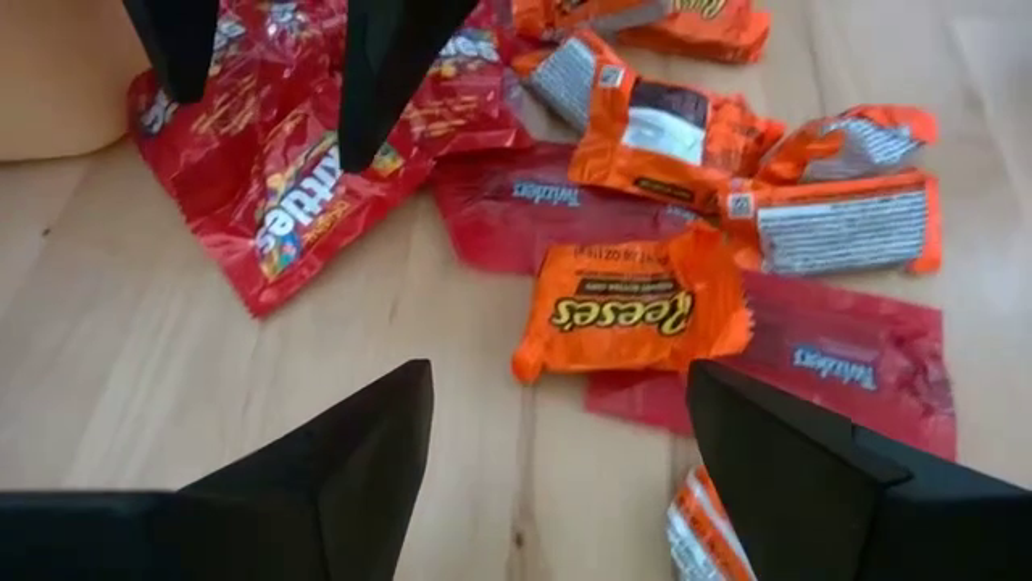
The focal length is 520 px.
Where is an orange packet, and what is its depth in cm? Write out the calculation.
Pixel: (639, 304)
Endpoints: (527, 323), (740, 288)
Apparent span = sqrt((740 - 527)^2 + (323 - 288)^2) = 216 px
True span ≈ 6.4 cm
Distance from the camera = focal length * true span / apparent span = 520 * 6.4 / 216 = 15.4 cm
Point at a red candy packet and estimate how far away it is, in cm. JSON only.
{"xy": [847, 346], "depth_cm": 16.8}
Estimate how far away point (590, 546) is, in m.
0.152
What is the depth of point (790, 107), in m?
0.224
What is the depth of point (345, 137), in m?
0.156
